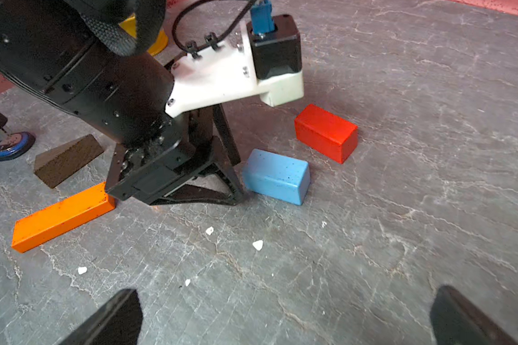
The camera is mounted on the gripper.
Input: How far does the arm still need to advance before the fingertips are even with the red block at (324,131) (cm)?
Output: Approx. 20.8 cm.
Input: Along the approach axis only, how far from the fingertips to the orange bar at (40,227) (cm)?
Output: The orange bar at (40,227) is 15.8 cm ahead.
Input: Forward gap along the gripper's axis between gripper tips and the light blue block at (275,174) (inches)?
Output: Looks like 6.6 in.
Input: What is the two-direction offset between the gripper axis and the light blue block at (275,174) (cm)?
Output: It's 0.7 cm to the left and 6.3 cm down in the gripper's frame.
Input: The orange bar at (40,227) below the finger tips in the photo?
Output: No.
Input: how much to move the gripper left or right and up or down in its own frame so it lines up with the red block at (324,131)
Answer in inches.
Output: The sideways and vertical offset from the gripper's axis to the red block at (324,131) is 1.6 in to the right and 1.7 in down.
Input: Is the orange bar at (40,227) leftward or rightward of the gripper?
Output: Looks like left.
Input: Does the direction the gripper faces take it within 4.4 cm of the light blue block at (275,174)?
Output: no
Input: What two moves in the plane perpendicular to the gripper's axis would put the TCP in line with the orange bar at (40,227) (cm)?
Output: To line the gripper up with the orange bar at (40,227) in its own frame, it should move 23.1 cm to the left and 11.4 cm down.
